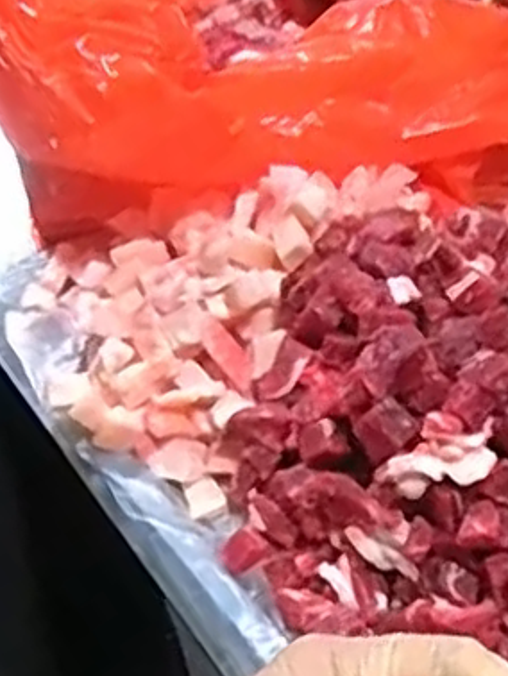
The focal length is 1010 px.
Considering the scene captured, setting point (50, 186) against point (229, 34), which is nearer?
point (50, 186)

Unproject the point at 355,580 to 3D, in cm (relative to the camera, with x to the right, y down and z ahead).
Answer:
(3.7, 8.8, 35.9)

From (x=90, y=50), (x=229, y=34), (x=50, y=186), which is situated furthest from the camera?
(x=229, y=34)

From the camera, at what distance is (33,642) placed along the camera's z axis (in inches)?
18.42

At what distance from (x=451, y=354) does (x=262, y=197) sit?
0.123 m

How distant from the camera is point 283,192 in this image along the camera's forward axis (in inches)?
16.99

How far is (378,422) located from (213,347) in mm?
90

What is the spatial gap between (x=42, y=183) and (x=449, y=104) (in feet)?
0.642

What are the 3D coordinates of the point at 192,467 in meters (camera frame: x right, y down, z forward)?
(-0.024, 0.052, 0.405)

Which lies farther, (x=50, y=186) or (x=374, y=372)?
(x=50, y=186)

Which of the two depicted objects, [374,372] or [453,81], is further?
[453,81]

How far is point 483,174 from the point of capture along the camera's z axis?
46.6cm

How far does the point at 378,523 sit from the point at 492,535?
4.1 centimetres

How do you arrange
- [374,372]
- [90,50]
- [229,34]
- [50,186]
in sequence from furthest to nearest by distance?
[229,34] > [50,186] > [90,50] > [374,372]

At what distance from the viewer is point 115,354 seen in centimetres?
41.2

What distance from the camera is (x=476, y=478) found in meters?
0.334

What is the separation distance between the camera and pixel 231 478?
0.402 meters

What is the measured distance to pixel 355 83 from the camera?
1.415 feet

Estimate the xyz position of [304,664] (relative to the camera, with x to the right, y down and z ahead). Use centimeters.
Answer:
(1.3, 8.6, 26.1)

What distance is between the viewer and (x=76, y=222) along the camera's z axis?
0.488 m

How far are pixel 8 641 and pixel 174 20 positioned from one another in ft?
0.928

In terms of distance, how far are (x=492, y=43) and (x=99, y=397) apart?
0.764 feet

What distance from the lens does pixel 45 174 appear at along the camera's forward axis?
49.6cm
